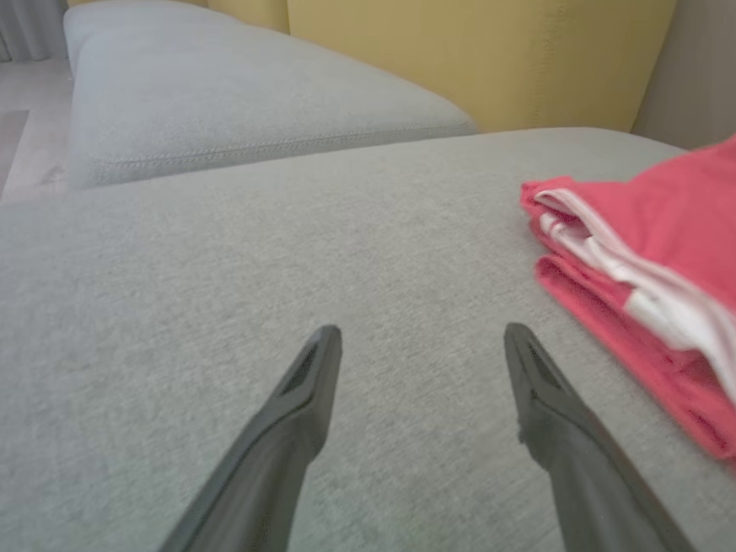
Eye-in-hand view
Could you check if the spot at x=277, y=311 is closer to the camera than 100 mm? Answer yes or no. no
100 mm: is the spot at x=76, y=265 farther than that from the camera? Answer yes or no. yes
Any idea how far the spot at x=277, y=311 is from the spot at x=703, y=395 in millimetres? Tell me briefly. Looks like 168 mm.
